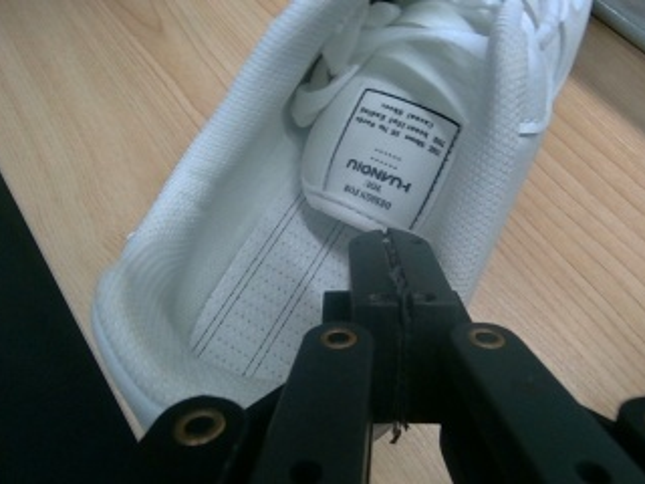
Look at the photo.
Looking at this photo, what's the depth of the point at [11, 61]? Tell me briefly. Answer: Close to 23.3 cm.
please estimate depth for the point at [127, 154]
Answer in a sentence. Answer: The point at [127, 154] sits about 20.8 cm away.
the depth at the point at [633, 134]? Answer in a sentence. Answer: Its depth is about 20.4 cm.
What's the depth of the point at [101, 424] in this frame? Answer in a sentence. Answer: Its depth is about 19.9 cm.
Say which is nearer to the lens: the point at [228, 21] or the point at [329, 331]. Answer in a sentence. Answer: The point at [329, 331] is the nearer one.
